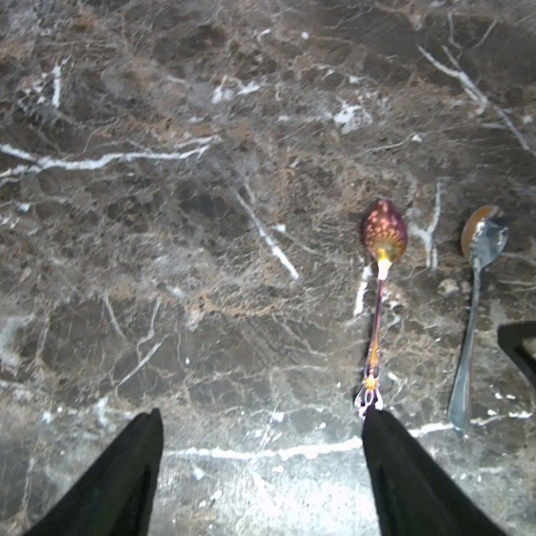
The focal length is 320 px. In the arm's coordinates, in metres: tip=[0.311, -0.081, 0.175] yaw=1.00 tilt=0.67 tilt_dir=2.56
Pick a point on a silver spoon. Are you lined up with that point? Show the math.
Silver spoon: at (484, 237)
Going straight down, the gripper lands at: (254, 354)
Error right in the picture ≈ 0.186 m
Error up in the picture ≈ 0.086 m
Picture right, in the arm's axes = (cos(yaw), sin(yaw)) = (cos(1.00), sin(1.00)) = (0.540, 0.841)
Picture up, in the arm's axes = (-sin(yaw), cos(yaw)) = (-0.841, 0.540)
Move = error right × picture right + error up × picture up = 0.186 × (0.540, 0.841) + 0.086 × (-0.841, 0.540) = (0.028, 0.203) m
Goal = tip + move = (0.311, -0.081) + (0.028, 0.203) = (0.339, 0.122) m
Distance to move = √(0.028² + 0.203²) = 0.205 m
Lined up (within 0.02 m)? 0.205 ≥ 0.02, so no
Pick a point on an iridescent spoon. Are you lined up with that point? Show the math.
Iridescent spoon: at (383, 223)
Going straight down, the gripper lands at: (254, 354)
Error right in the picture ≈ 0.104 m
Error up in the picture ≈ 0.097 m
Picture right, in the arm's axes = (cos(yaw), sin(yaw)) = (cos(1.00), sin(1.00)) = (0.540, 0.841)
Picture up, in the arm's axes = (-sin(yaw), cos(yaw)) = (-0.841, 0.540)
Move = error right × picture right + error up × picture up = 0.104 × (0.540, 0.841) + 0.097 × (-0.841, 0.540) = (-0.025, 0.140) m
Goal = tip + move = (0.311, -0.081) + (-0.025, 0.140) = (0.286, 0.059) m
Distance to move = √((-0.025)² + 0.140²) = 0.142 m
Lined up (within 0.02 m)? 0.142 ≥ 0.02, so no
